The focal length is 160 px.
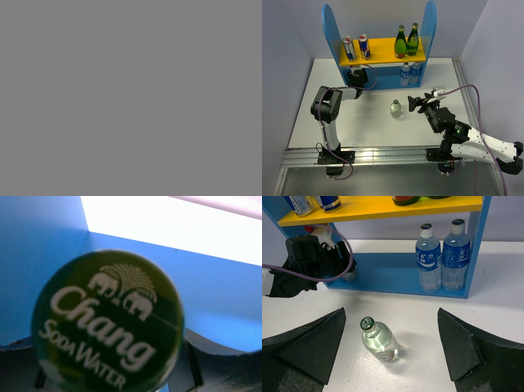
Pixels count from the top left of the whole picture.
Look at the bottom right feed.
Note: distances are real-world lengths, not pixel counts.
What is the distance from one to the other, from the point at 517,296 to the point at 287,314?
75.7 cm

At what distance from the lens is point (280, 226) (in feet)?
1.395

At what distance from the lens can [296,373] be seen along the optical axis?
0.079 meters

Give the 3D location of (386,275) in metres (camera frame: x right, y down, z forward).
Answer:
(-0.036, -0.065, 0.592)

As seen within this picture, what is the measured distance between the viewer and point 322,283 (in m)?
0.655

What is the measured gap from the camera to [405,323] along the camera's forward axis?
0.466m

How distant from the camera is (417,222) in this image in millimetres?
653

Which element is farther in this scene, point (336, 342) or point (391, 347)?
point (391, 347)

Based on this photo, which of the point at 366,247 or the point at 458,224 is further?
the point at 366,247

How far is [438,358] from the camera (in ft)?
1.281

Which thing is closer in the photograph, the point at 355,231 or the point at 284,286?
the point at 284,286

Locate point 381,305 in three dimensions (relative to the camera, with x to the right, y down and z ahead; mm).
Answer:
(-48, 41, 524)

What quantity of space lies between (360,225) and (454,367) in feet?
2.522

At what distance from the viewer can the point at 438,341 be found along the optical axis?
0.415 m

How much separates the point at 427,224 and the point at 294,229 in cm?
37.4

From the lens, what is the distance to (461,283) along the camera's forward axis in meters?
0.463

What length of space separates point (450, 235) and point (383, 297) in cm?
28.4
